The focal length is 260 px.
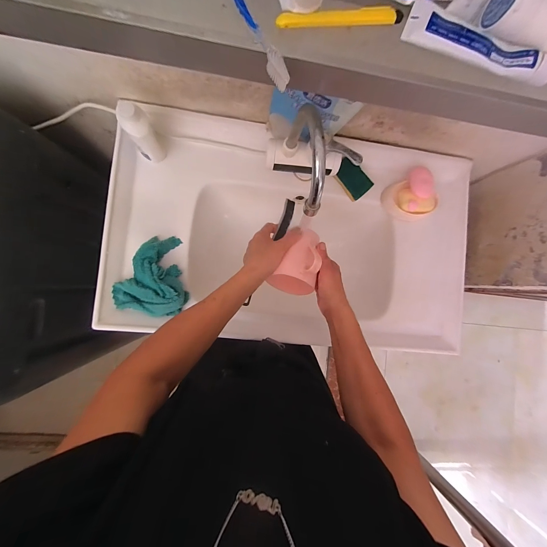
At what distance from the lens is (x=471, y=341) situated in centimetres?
142.6

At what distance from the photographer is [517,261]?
581 mm

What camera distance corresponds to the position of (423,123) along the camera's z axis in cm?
51.6

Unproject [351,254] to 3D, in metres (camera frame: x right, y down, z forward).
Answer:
(0.213, -0.051, 0.701)

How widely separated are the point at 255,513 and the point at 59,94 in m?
0.79

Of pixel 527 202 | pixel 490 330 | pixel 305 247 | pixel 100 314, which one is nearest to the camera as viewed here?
pixel 305 247

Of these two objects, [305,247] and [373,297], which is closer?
[305,247]

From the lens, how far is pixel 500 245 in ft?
2.05

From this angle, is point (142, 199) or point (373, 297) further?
point (373, 297)

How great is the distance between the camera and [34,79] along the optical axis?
51.9 centimetres

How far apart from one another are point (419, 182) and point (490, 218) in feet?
0.78

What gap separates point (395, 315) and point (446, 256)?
0.595 ft

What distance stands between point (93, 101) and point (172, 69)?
0.733 feet

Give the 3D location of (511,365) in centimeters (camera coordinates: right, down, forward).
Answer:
(134.1, 51.9, 145.6)

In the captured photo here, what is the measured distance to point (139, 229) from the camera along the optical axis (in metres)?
0.56

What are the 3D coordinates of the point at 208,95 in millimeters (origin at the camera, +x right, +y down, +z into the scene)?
(-124, -339, 492)

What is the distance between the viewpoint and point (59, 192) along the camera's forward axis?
0.59 m

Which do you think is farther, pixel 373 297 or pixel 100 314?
pixel 373 297

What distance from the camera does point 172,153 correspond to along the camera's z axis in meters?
0.56

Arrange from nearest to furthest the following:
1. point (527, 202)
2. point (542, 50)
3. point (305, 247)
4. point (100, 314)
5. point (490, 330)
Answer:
point (542, 50), point (305, 247), point (100, 314), point (527, 202), point (490, 330)

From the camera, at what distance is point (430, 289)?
61.8cm

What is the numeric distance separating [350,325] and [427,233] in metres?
0.34

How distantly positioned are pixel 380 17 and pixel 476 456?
2.12m
